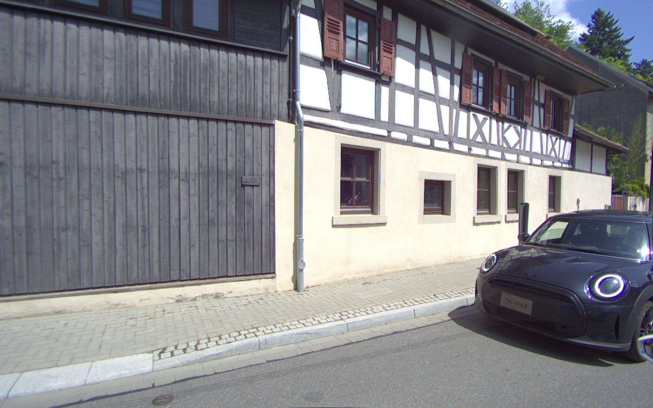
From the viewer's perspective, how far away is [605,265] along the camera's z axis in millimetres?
3671

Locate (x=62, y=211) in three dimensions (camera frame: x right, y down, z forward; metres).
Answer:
(-3.24, 0.06, 4.08)

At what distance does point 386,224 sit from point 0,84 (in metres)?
5.83

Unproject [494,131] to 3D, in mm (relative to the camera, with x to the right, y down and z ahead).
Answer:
(4539, -1991, 9187)

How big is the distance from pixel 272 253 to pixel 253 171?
123 centimetres

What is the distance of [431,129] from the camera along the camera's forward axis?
24.7ft

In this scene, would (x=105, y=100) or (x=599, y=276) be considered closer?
(x=599, y=276)

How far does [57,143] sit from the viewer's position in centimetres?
407

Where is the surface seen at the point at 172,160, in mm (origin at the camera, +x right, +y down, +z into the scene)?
(-2109, -597, 4527)

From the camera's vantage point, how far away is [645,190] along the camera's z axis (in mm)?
17702

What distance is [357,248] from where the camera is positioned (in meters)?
6.13

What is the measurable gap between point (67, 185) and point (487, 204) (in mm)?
8892

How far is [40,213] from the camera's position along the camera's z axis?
13.2ft

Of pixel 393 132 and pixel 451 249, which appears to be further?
pixel 451 249

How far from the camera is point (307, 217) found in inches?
216

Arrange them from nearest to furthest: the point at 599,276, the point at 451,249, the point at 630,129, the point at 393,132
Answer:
the point at 599,276, the point at 393,132, the point at 451,249, the point at 630,129

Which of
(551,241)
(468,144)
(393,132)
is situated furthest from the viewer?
(468,144)

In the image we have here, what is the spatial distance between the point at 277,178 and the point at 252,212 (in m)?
0.63

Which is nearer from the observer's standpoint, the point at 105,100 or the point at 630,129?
the point at 105,100

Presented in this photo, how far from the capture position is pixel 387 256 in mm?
6554

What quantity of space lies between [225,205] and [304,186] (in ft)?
4.19

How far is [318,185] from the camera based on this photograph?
5.59m

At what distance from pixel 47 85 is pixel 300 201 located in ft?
11.5
